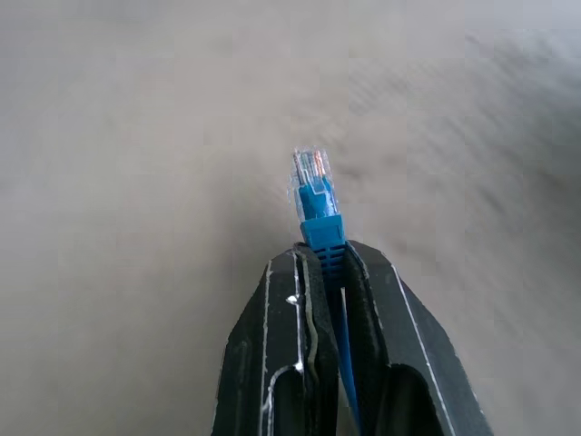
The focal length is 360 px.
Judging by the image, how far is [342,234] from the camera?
9.0cm

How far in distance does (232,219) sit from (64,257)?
6.1cm

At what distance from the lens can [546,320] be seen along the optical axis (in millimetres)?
95

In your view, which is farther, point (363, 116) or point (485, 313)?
point (363, 116)

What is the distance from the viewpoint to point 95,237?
0.413 feet

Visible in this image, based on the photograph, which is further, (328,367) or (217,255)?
(217,255)

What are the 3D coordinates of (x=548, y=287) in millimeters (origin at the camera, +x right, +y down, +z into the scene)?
(73, 19, 98)

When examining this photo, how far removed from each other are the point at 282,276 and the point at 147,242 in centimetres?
6.6

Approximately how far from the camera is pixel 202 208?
0.411 feet

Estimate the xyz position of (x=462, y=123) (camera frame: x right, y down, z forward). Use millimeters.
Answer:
(62, -33, 126)

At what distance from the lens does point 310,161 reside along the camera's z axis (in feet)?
0.338

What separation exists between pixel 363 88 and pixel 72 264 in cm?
12.4

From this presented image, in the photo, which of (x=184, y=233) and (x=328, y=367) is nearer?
(x=328, y=367)

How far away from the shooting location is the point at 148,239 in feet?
0.403

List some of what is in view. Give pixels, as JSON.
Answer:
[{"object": "blue cable", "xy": [320, 223]}]

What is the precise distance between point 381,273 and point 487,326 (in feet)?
0.148

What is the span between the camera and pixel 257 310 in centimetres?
6.8

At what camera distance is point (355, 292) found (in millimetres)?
76
